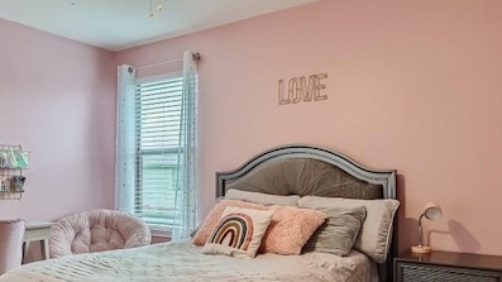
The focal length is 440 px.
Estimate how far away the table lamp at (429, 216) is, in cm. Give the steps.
Endpoints: (433, 203), (418, 255)
Physical span ≈ 33.7 cm
Span in the image = √((433 − 418)² + (255 − 203)²) = 54 px
Distance from the camera = focal length × physical span ÷ span in the image = 440 × 33.7 ÷ 54 = 274.6 cm
